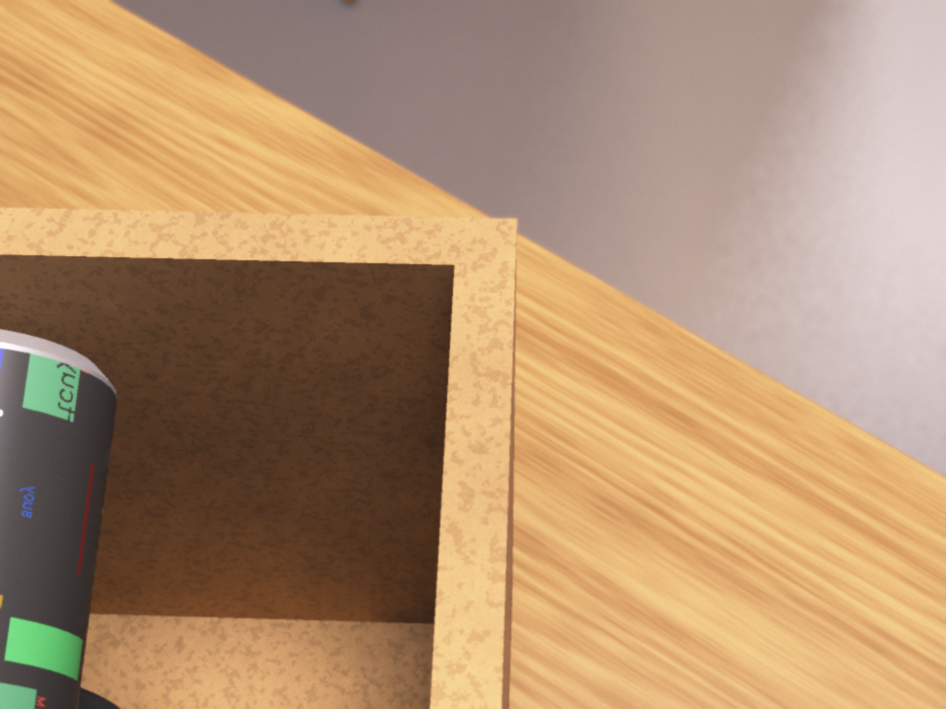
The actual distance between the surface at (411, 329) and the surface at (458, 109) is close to 111.6 cm.
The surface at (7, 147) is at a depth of 63.0 cm.
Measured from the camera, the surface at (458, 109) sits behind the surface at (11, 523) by 115.7 cm.
